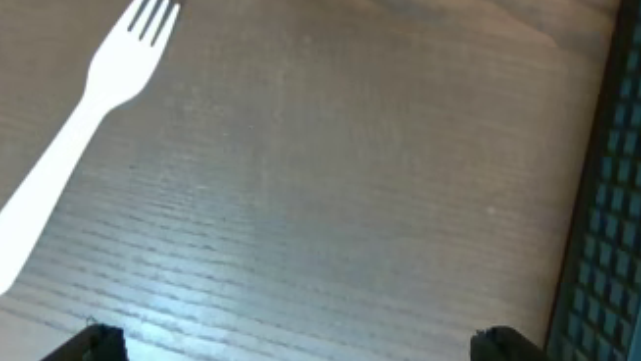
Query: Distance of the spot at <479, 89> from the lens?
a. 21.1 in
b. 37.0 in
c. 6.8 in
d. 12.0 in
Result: d
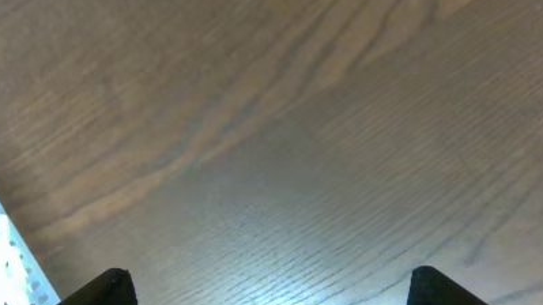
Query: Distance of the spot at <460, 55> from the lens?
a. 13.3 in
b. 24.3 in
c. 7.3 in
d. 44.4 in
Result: a
